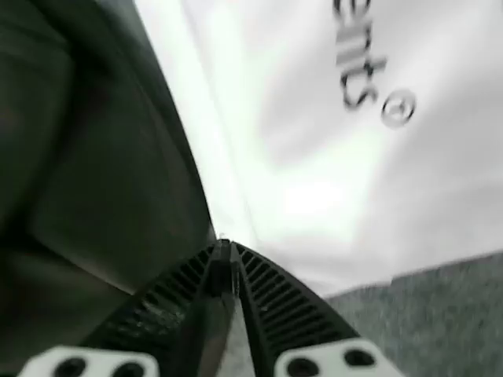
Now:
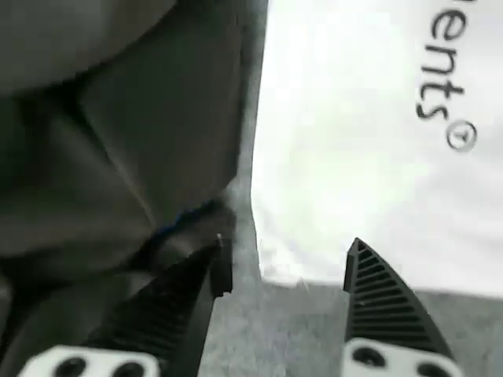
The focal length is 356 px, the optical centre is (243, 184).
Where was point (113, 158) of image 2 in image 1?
[79, 260]
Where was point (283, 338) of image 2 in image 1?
hidden
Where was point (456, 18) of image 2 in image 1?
out of view
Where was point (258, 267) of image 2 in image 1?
hidden
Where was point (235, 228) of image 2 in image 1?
hidden
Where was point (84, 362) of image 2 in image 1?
on the gripper
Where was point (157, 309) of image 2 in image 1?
on the gripper
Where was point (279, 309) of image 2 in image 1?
hidden
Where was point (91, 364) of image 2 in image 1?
on the gripper
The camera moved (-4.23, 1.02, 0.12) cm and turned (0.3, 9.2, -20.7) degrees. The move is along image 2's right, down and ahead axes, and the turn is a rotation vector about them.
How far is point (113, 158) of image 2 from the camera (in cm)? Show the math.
In image 1: (79, 260)
Lens distortion: small
Without the rotation = (79, 260) rotated by (-0.3, -9.2, 20.7) degrees = (-15, 189)
Parallax in x = -15 - 113 = -128 px
Pixels from centre = -15 - 243 = -258 px
Depth = (focal length * move right - pixels from centre * move ahead) / parallax = (356 * (-4.23) - (-258) * 0.12) / (-128) = (-1505.88 - (-30.96)) / (-128) = -1474.92 / (-128) = 11.5 cm
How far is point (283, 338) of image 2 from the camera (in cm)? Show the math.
In image 1: hidden, so can't triangulate
Depth by eye ~ 20.0 cm
